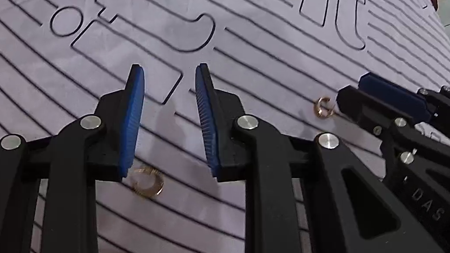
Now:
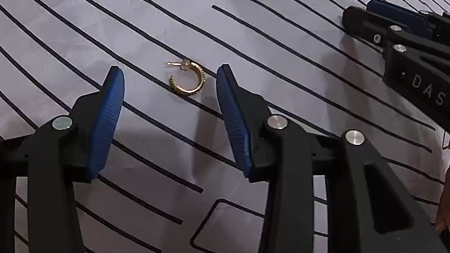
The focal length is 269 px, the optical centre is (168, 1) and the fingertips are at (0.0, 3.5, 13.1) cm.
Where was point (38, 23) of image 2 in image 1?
[14, 122]
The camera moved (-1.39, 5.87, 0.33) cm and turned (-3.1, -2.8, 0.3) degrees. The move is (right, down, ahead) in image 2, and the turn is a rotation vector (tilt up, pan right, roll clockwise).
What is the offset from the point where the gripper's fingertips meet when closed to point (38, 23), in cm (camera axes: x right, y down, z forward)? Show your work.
Match in image 1: (14, 122)
Lens distortion: too large to triangulate
Depth by eye ≈ 14.3 cm
Right of the camera ≈ -7.6 cm
Down from the camera ≈ 1.3 cm
From the fingertips = (right, down, depth) - fingertips = (-7.6, 1.3, 14.3) - (0.0, 3.5, 13.1) = (-7.6, -2.2, 1.2) cm
Between the fingers? no
